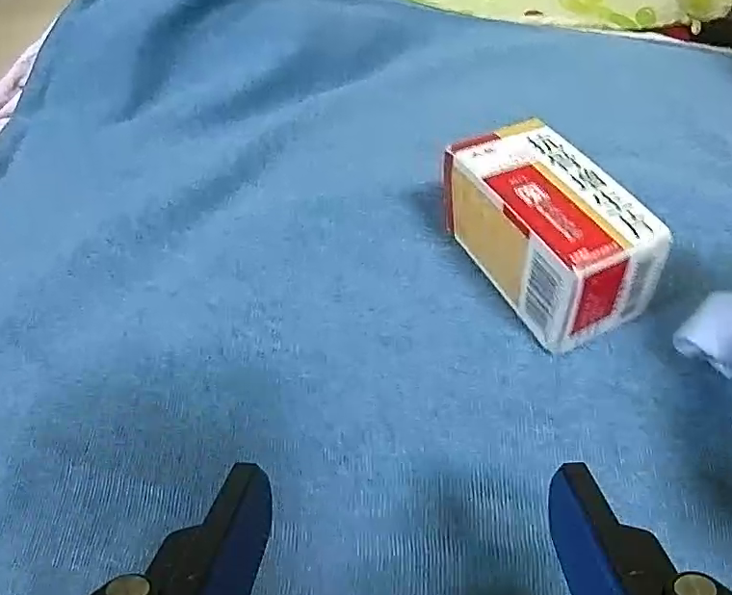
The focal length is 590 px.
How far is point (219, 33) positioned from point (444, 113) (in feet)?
0.628

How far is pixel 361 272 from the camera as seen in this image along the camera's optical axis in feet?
0.804

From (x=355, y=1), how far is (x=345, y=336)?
367 mm

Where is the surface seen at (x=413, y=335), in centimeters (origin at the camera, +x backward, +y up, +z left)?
(-21.9, -1.4, -1.8)

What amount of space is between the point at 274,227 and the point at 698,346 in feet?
0.613

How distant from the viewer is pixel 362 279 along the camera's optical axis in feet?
0.793

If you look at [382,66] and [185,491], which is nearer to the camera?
[185,491]

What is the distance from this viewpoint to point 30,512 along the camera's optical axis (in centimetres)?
16.8

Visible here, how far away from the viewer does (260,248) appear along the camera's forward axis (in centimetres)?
25.8

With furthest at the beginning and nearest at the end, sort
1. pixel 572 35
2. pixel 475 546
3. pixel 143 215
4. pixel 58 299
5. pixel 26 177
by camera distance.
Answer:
pixel 572 35
pixel 26 177
pixel 143 215
pixel 58 299
pixel 475 546

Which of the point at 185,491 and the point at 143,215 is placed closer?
the point at 185,491

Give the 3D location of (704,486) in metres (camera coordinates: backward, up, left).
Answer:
(-0.161, -0.061, -0.109)

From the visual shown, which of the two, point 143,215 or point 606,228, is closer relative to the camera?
point 606,228

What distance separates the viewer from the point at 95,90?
1.270 feet

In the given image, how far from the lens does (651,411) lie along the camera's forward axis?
185 millimetres

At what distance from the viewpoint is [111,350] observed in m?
0.219

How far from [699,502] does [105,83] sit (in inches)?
17.24

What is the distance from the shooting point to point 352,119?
348 millimetres

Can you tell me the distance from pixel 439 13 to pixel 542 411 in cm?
44.1

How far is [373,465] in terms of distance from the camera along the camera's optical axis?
0.592 feet

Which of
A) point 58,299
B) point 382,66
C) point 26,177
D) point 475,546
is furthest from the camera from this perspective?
point 382,66

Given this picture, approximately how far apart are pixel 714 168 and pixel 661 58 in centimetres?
23.4

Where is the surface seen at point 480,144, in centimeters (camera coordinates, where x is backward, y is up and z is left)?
(-22.5, 6.0, -4.4)
